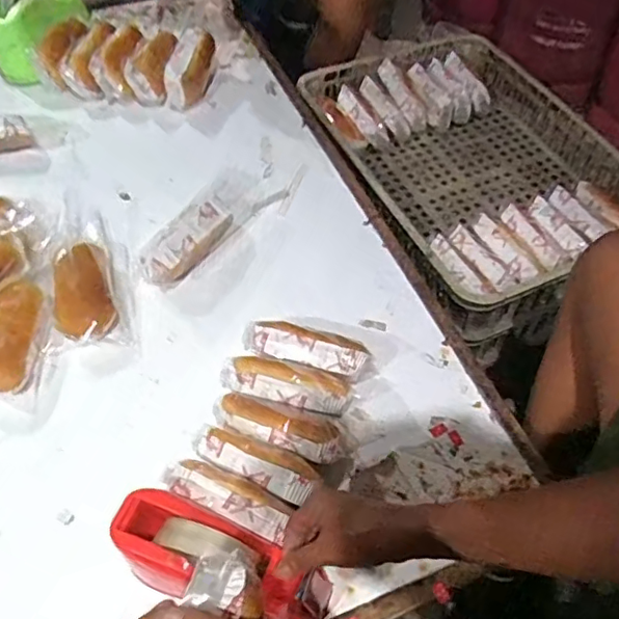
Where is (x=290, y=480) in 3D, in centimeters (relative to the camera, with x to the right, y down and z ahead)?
(-1.8, 17.2, 58.4)

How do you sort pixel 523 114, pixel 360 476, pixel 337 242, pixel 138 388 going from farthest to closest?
pixel 523 114 > pixel 337 242 > pixel 138 388 > pixel 360 476

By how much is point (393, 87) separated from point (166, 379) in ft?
2.533

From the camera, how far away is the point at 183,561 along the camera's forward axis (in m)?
0.524

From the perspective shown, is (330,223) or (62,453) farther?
(330,223)

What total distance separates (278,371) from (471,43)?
37.35 inches

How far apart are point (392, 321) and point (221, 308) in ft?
0.729

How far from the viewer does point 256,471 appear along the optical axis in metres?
0.597

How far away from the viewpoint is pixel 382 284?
0.826 metres

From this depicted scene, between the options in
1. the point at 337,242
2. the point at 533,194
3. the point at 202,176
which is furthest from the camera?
the point at 533,194

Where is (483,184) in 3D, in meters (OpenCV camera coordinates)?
(0.327, -0.228, 1.107)

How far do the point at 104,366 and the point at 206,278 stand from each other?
17.5 cm

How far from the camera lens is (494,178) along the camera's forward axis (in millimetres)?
1118

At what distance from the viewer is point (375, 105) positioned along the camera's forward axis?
3.831 ft

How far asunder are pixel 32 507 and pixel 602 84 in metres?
1.438

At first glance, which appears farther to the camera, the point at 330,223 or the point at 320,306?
the point at 330,223

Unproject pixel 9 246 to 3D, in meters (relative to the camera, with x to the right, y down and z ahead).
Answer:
(-0.371, -0.073, 0.801)

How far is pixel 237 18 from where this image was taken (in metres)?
1.230

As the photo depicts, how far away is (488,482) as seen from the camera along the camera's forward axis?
0.651m

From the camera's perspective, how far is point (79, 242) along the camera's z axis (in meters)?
0.829

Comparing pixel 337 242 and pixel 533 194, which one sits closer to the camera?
pixel 337 242

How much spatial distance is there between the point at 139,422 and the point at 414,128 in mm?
782

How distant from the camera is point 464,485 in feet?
2.126
